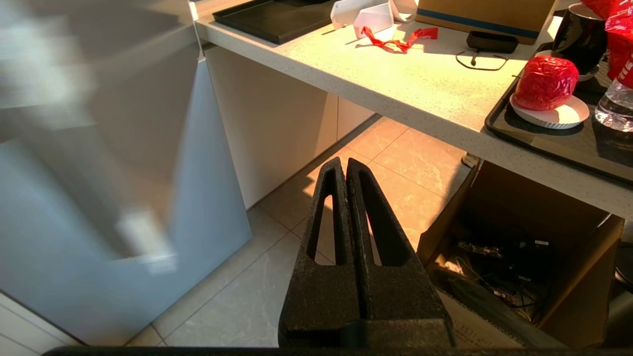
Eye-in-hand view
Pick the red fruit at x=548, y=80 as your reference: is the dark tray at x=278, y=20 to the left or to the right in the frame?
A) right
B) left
B)
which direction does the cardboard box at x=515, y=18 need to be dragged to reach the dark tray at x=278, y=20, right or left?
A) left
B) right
A)
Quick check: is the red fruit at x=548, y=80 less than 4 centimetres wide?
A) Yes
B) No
B)
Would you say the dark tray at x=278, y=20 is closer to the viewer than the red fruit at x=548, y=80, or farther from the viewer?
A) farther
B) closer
A)
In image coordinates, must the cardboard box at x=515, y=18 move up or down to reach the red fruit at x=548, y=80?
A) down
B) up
A)
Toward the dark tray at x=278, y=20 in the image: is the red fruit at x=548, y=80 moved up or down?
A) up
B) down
A)
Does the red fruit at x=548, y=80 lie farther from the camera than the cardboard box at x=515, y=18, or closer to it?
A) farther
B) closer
B)
